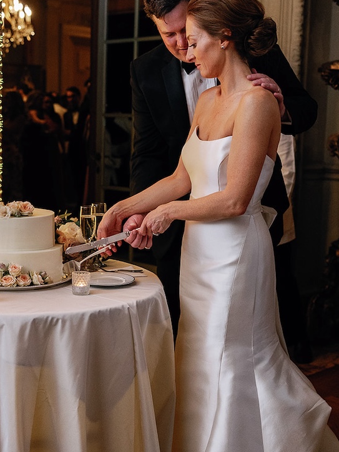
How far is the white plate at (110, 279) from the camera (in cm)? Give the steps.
Opposite edges: (90, 278), (135, 281)
True size ≈ 14.4 cm
Size in pixels = √((135 − 90)² + (281 − 278)²) = 45 px
Focal length ≈ 730 px
Distance from the camera = focal length × true size / size in pixels = 730 × 14.4 / 45 = 233.6 cm
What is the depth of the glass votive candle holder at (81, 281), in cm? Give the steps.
Opposite edges: (81, 270), (81, 295)
True size ≈ 7.4 cm
Size in pixels = 295 − 270 = 25 px
Distance from the camera = focal length × true size / size in pixels = 730 × 7.4 / 25 = 216.1 cm
